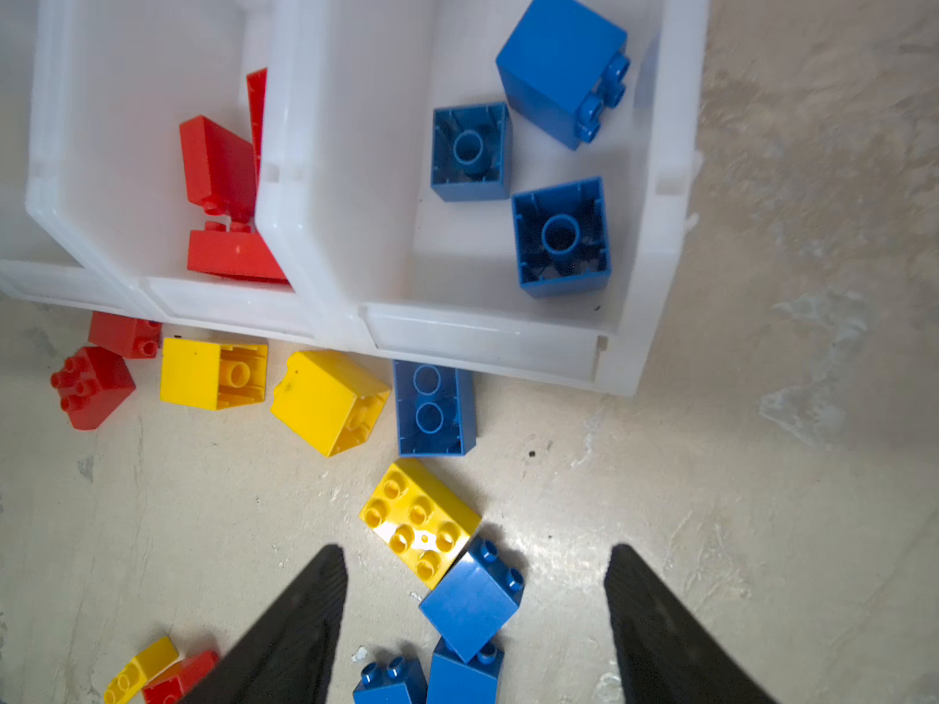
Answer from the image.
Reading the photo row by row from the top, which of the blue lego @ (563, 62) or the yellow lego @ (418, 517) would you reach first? the blue lego
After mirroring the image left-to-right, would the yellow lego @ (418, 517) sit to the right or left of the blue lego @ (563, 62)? right
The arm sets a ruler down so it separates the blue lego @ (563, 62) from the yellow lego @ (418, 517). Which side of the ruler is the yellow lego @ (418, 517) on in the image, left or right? left
